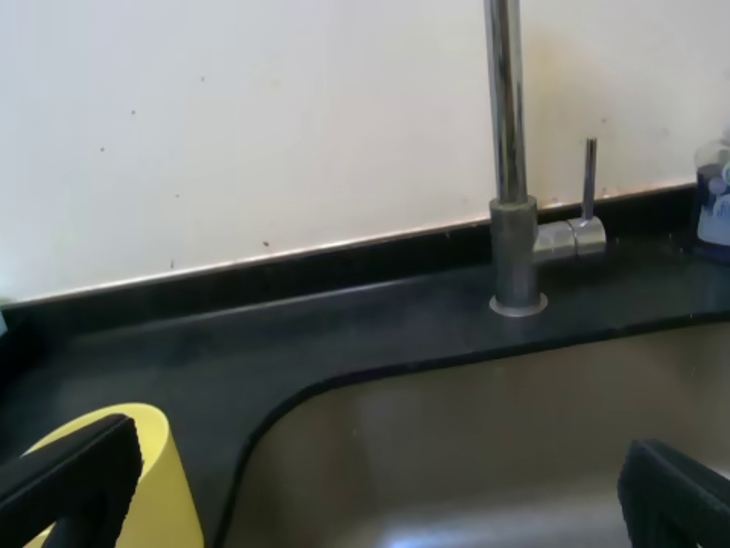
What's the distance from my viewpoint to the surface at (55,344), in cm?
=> 51.8 cm
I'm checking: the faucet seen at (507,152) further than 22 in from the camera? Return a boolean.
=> false
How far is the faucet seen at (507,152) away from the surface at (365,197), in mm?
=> 149 mm
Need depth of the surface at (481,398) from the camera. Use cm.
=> 37.2 cm
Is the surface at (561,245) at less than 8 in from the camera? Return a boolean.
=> false
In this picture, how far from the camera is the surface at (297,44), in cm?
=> 42.6 cm
